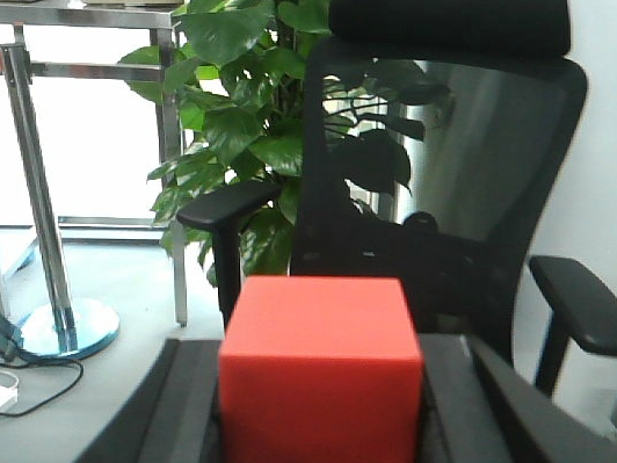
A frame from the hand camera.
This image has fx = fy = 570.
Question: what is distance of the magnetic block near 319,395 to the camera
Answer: I'd estimate 8.5 cm.

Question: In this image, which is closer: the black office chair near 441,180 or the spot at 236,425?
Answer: Going with the spot at 236,425.

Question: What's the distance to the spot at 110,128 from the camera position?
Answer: 213.5 cm.

